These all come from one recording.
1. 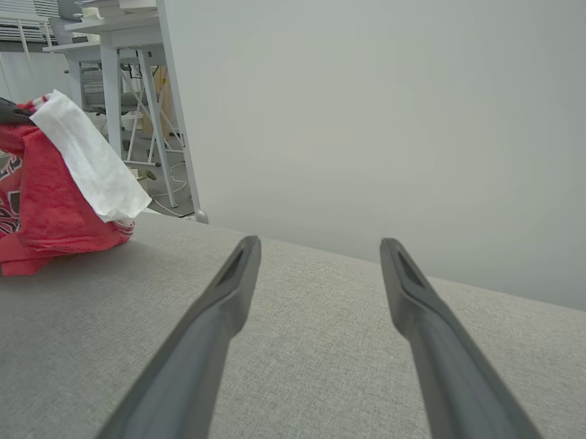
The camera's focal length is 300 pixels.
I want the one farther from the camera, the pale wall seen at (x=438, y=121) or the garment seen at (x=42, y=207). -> the pale wall
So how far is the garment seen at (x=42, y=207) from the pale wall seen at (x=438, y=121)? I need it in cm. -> around 52.4 cm
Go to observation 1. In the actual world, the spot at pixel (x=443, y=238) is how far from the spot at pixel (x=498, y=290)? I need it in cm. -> around 12.9 cm
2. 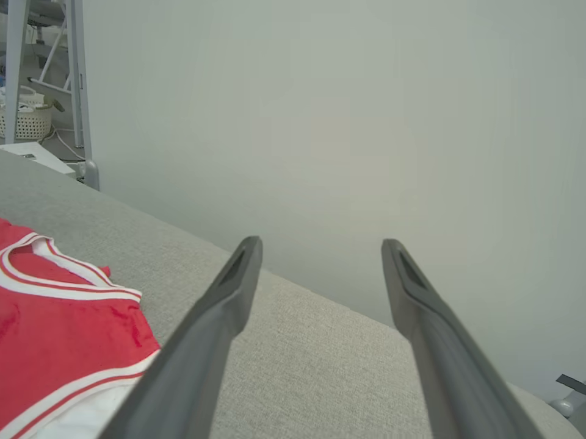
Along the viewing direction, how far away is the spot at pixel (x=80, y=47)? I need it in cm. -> around 67.6 cm
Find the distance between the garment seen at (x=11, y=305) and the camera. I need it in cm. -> around 24.4 cm
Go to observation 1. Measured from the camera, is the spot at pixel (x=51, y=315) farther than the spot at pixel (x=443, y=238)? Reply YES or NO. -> NO
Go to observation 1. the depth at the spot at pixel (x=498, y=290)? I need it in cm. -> around 50.0 cm
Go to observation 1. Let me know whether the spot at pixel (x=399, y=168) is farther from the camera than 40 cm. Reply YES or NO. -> YES
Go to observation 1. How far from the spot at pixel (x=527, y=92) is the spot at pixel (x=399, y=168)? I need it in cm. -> around 20.7 cm
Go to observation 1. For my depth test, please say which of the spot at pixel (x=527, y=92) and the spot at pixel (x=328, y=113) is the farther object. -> the spot at pixel (x=328, y=113)
